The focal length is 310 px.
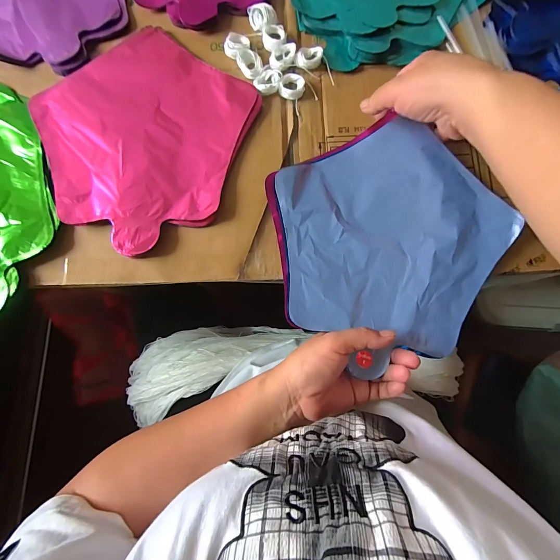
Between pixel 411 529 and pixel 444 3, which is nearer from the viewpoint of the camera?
pixel 411 529

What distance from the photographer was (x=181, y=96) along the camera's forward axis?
0.358m

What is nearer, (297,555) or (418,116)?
(297,555)

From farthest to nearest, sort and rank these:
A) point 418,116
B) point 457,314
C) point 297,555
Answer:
point 457,314, point 418,116, point 297,555

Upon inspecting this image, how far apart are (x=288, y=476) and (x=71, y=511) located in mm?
170

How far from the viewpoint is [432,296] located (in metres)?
0.308

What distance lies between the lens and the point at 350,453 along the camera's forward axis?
8.03 inches

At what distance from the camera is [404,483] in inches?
6.98

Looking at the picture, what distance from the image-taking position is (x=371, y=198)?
33.1cm

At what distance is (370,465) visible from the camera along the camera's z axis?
0.193 metres

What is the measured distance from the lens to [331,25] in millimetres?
371

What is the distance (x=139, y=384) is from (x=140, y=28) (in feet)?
1.564

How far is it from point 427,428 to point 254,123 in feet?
1.163

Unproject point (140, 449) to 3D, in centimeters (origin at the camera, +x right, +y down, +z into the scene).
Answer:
(-11.9, 14.5, 26.9)

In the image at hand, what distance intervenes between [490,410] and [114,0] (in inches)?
33.98

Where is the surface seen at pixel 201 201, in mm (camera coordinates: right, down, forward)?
(-82, -82, 327)

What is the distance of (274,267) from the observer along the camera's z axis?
326mm

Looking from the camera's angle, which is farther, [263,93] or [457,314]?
[263,93]

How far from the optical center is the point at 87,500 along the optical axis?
0.248 meters

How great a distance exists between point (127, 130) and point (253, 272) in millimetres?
212

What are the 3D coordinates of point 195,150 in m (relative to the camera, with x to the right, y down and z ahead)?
(-0.091, -0.141, 0.342)

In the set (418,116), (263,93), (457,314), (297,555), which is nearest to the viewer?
(297,555)

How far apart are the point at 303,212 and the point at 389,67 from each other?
0.205m
